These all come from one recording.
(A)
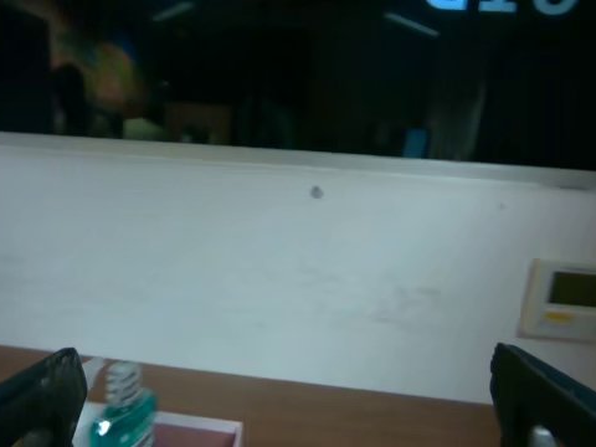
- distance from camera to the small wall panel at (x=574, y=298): 635 millimetres
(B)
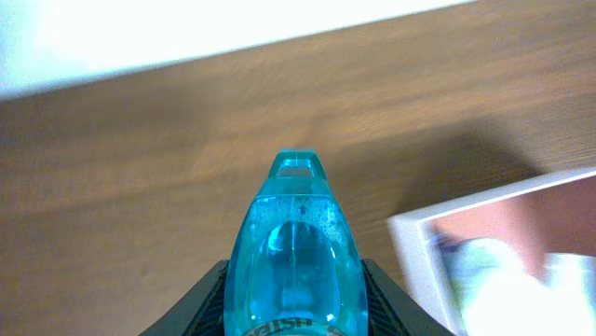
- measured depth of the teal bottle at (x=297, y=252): 76 millimetres
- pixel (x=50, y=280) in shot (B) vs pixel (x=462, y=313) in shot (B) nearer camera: Pixel (x=462, y=313) in shot (B)
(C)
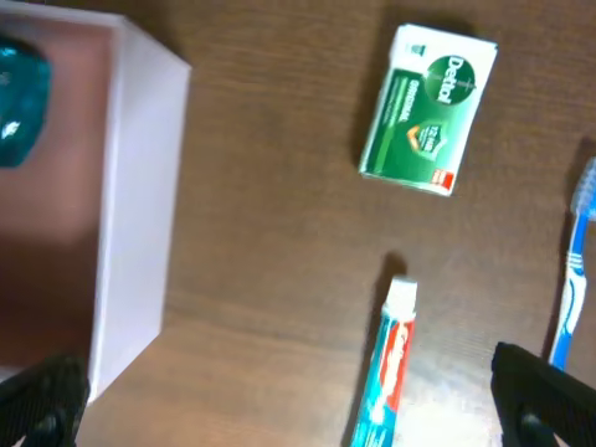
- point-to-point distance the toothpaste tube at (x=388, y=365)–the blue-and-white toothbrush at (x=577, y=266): 134 millimetres
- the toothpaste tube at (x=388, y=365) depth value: 267 millimetres
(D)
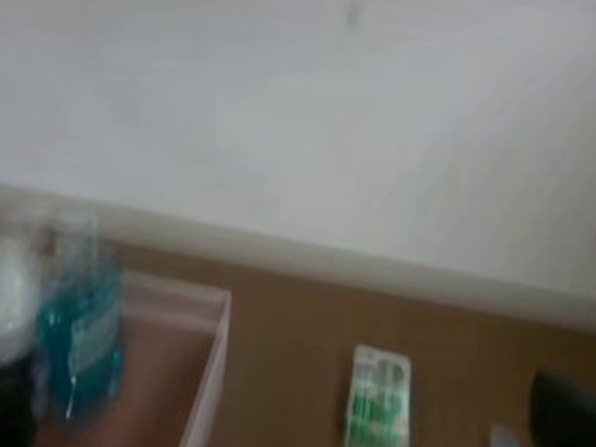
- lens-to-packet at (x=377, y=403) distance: 453 millimetres
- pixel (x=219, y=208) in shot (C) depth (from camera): 278 millimetres
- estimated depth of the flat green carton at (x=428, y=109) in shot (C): 233 millimetres
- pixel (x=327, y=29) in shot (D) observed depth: 543 millimetres
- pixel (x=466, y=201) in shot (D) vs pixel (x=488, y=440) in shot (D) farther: Pixel (x=466, y=201) in shot (D)
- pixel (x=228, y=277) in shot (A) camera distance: 673 millimetres
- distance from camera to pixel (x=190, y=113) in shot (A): 629 millimetres
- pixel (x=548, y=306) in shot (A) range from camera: 640 millimetres
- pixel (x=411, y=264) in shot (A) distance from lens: 648 millimetres
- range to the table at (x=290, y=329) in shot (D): 556 millimetres
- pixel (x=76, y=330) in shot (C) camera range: 281 millimetres
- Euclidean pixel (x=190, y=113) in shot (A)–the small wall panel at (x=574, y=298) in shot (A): 660 millimetres
